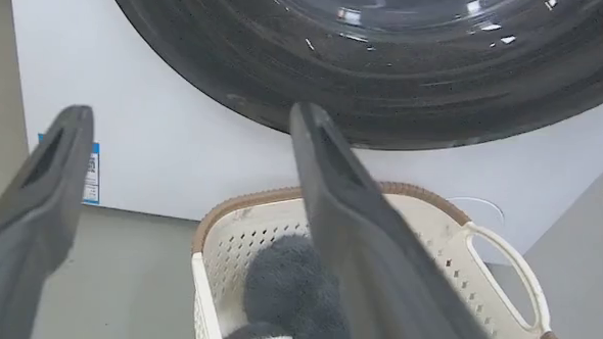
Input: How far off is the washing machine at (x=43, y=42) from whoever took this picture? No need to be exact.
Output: About 42 cm
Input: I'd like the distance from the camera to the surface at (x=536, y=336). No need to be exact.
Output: About 50 cm
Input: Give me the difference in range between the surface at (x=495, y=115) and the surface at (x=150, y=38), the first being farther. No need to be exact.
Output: About 7 cm
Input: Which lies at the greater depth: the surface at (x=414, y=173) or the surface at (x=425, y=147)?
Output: The surface at (x=414, y=173)
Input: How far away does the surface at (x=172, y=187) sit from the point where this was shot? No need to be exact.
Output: About 58 cm
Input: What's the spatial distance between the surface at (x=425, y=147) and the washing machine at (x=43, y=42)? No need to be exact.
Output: About 37 cm
